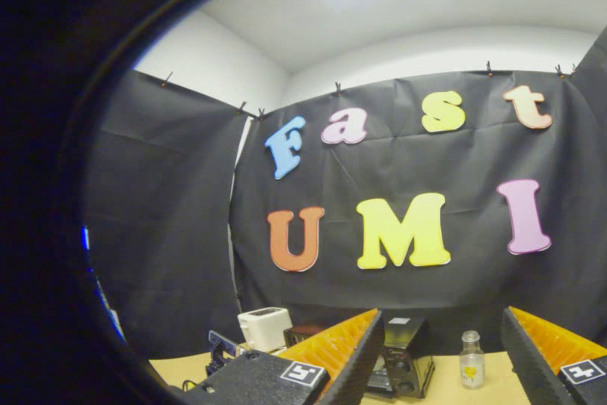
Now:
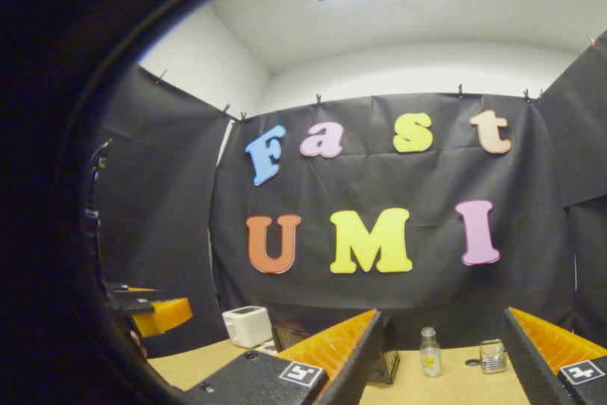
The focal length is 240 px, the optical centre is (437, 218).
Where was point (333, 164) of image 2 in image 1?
[357, 150]
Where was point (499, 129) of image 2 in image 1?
[536, 103]
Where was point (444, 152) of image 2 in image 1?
[479, 130]
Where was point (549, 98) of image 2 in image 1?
[584, 71]
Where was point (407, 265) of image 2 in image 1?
[444, 257]
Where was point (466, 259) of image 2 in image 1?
[513, 247]
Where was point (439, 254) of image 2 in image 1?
[481, 243]
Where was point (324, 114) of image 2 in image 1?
[345, 101]
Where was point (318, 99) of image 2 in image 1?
[338, 87]
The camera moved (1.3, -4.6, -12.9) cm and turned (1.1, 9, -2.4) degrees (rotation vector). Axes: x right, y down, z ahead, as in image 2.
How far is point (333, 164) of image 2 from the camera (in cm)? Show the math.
Match in image 1: (357, 150)
Lens distortion: too large to triangulate
Depth ≈ 105.7 cm
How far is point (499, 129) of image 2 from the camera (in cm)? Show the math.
Match in image 1: (536, 103)
Lens distortion: too large to triangulate
Depth ≈ 114.5 cm
